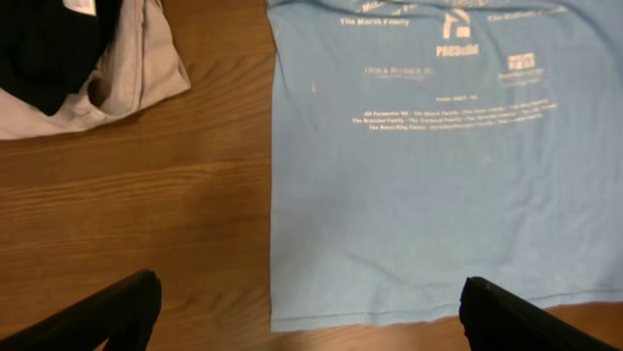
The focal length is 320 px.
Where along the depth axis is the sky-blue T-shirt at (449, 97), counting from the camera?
403 mm.
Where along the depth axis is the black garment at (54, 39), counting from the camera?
280 mm.
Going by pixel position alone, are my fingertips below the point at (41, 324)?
No.
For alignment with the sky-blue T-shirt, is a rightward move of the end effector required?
Yes.
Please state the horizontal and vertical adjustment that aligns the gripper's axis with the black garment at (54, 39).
231 mm left, then 59 mm up.
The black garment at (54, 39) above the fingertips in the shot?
Yes.
